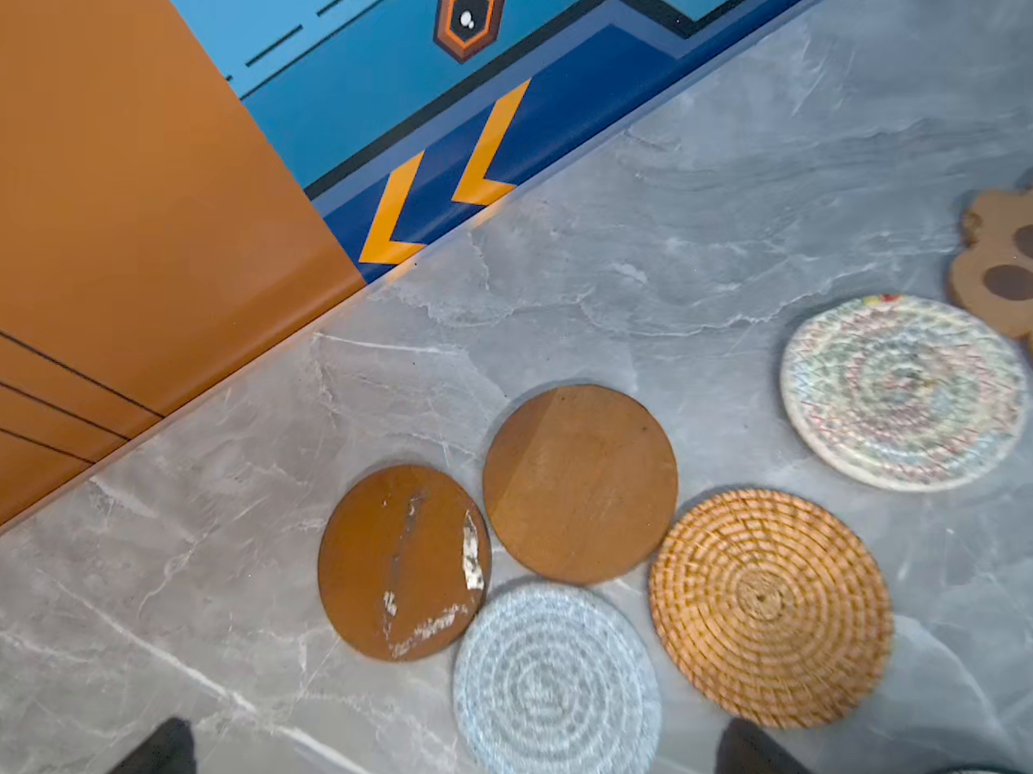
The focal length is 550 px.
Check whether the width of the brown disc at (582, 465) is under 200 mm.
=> yes
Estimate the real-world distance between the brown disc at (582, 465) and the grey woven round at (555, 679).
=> 110 mm
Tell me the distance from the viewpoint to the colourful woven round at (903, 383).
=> 286 mm
